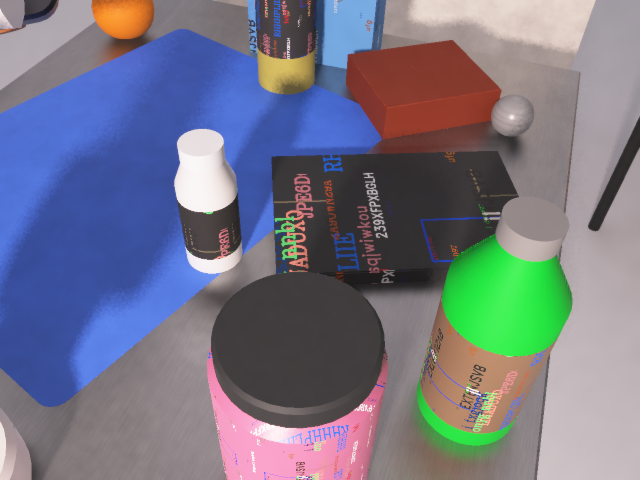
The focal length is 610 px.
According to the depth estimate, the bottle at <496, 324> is 29 centimeters from the camera.
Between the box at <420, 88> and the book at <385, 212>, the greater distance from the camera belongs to the box.
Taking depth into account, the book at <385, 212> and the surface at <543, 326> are 22 centimeters apart.
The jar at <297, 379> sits 26 centimeters from the camera.
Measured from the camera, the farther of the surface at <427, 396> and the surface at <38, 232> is the surface at <38, 232>.
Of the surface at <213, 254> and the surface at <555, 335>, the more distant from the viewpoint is the surface at <213, 254>.
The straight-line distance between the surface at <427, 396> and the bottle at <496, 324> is 9 centimeters.
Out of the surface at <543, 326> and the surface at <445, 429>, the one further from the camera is the surface at <445, 429>.
